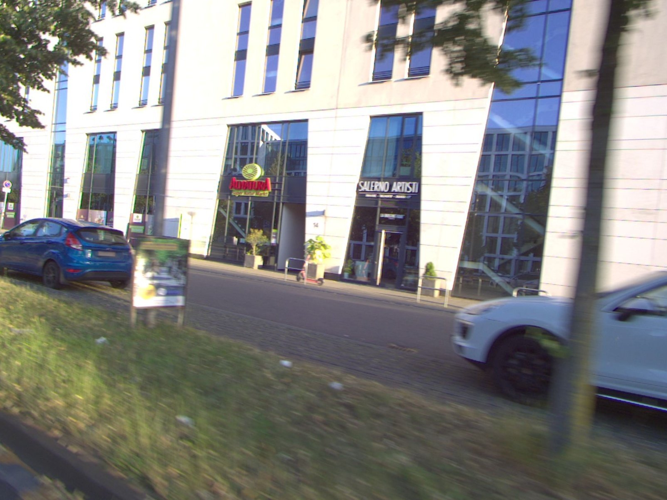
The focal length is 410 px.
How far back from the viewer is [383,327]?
8.70 meters

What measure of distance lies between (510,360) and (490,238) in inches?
569

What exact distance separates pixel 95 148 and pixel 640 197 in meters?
28.9

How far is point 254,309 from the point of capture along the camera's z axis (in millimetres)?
9102

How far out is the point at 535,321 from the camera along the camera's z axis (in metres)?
4.55

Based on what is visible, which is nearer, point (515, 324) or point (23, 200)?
point (515, 324)

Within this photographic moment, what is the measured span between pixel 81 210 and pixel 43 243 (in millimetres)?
21393

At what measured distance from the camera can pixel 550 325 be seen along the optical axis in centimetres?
445

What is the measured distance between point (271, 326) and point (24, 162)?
3226 centimetres

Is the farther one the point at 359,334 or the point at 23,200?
the point at 23,200

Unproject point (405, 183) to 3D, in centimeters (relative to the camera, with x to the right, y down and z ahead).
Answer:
(290, -257, 1667)

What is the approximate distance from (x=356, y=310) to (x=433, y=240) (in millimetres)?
6713

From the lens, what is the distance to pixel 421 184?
16434mm

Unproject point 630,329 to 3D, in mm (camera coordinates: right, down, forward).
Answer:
(2964, 770, 4184)

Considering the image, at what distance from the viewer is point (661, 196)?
13.0 m

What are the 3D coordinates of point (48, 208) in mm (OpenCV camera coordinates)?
(-20164, -2780, 28624)

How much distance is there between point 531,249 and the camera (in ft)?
48.2

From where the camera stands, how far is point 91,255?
27.3 feet

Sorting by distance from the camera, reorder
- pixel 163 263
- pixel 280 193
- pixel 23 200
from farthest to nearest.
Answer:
pixel 23 200 > pixel 280 193 > pixel 163 263

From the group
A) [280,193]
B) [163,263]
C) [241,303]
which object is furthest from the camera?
[280,193]

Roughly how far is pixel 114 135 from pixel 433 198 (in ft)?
67.5

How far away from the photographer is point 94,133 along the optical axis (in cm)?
2624

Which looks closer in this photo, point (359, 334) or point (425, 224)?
point (359, 334)
